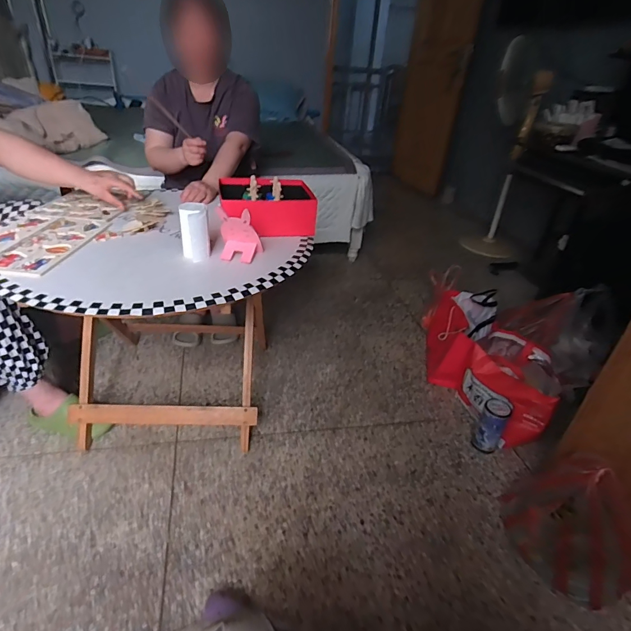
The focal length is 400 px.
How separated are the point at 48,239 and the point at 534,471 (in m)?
1.453

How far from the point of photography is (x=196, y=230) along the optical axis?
88.5 cm

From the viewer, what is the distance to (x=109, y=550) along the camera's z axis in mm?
921

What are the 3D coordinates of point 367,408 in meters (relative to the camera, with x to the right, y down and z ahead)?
(0.179, 0.319, 1.372)

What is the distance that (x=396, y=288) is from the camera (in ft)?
6.973

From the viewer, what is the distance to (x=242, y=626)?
420 millimetres

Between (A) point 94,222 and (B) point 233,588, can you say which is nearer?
(B) point 233,588

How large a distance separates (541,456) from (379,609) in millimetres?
682

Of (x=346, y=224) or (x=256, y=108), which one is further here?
(x=346, y=224)

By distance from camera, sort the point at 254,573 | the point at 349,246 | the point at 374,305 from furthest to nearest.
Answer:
the point at 349,246
the point at 374,305
the point at 254,573

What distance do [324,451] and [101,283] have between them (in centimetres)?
75.9

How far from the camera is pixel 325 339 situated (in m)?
1.660

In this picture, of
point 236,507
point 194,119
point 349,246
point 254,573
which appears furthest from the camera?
point 349,246

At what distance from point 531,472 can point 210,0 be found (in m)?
1.775

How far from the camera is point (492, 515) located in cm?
107.8

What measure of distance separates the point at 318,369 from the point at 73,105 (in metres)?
1.663

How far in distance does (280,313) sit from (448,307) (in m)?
0.689

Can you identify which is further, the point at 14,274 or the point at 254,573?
the point at 254,573

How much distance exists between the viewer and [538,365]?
132.4cm

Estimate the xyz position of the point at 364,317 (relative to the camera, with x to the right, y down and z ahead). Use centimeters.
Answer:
(22.4, 0.9, 185.2)

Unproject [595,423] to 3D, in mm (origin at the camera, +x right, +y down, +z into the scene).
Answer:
(739, 285, 1060)

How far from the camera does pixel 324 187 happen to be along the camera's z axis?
200.5cm

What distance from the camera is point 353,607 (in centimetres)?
86.8
